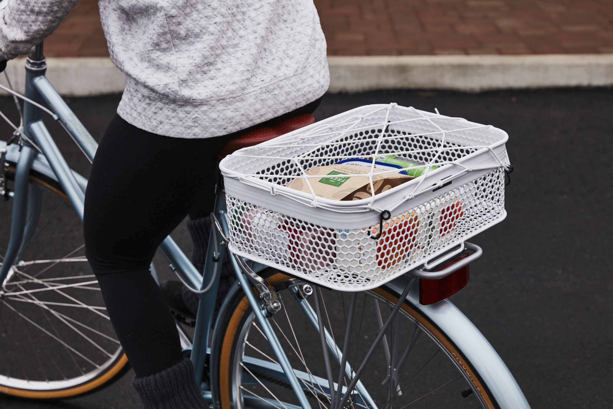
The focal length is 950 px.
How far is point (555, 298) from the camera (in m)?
2.431
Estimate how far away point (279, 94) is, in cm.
142.8
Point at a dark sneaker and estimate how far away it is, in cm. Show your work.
Pixel: (180, 301)
Edges: (166, 280), (195, 324)
Size in the image = sqrt((195 - 166)^2 + (324 - 280)^2) = 53 px
True size: about 10.8 cm
Depth = focal length * true size / size in the image = 950 * 10.8 / 53 = 193.6 cm
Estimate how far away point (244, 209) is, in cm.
131.5
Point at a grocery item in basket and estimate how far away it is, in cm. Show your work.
Pixel: (346, 183)
Edges: (287, 184), (412, 177)
Size in the image = sqrt((412 - 287)^2 + (184 - 177)^2) = 125 px
True size: about 17.4 cm
Depth = focal length * true size / size in the image = 950 * 17.4 / 125 = 132.2 cm
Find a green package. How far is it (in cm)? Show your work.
Pixel: (405, 164)
Edges: (377, 157), (437, 168)
Size in the image = sqrt((437 - 377)^2 + (168 - 157)^2) = 61 px
True size: about 9.0 cm
Depth = focal length * true size / size in the image = 950 * 9.0 / 61 = 140.2 cm
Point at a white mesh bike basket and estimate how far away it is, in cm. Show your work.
Pixel: (355, 224)
Edges: (230, 221), (507, 165)
Size in the image = sqrt((507 - 230)^2 + (221 - 165)^2) = 283 px
True size: about 38.6 cm
Depth = focal length * true size / size in the image = 950 * 38.6 / 283 = 129.6 cm
